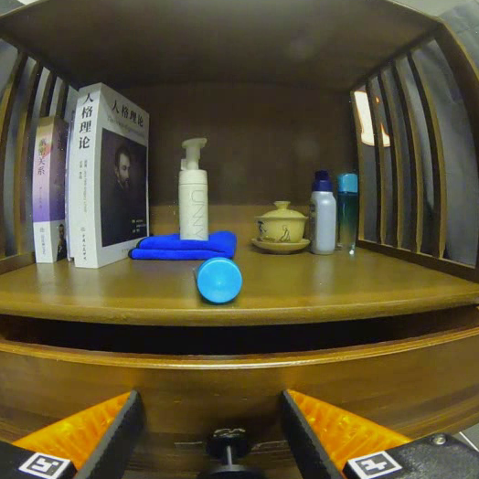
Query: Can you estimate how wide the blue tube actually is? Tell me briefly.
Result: Close to 3.4 cm.
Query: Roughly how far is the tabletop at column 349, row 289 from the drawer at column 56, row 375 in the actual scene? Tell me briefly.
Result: Approximately 24.2 cm.
